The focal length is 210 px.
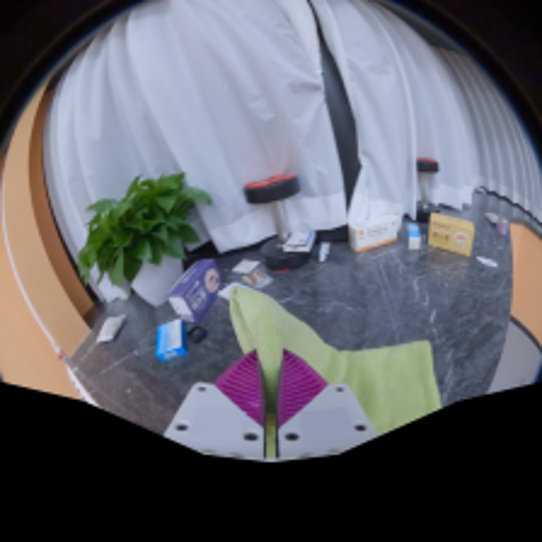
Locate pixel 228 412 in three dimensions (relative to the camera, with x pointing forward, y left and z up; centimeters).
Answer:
(7.7, 1.9, -6.3)

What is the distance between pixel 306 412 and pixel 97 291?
1.077 m

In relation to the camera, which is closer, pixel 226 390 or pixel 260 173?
pixel 226 390

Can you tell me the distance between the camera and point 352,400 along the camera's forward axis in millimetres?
83

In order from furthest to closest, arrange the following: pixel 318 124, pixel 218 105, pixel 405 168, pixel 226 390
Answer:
pixel 405 168
pixel 318 124
pixel 218 105
pixel 226 390

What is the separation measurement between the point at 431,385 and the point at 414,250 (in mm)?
469

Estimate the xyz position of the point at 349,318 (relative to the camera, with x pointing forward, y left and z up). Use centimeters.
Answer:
(42.2, -16.7, -10.2)

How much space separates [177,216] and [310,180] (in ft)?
1.338

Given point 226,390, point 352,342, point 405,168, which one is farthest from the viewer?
point 405,168

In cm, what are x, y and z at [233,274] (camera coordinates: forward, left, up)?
(69.1, 12.4, -1.5)

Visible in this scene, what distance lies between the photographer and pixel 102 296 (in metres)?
0.758

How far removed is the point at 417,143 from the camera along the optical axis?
0.591 meters

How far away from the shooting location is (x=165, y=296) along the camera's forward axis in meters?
0.643

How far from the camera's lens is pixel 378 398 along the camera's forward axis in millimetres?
234

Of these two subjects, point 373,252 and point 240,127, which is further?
point 373,252

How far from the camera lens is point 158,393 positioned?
34.4 cm

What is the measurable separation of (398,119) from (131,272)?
90.2 centimetres

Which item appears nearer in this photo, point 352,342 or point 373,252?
point 352,342

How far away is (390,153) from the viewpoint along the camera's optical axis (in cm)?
51.4

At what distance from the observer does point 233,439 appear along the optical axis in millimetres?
61

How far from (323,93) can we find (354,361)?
675 millimetres

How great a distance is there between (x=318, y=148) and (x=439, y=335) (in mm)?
567

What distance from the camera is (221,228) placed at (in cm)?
69.7
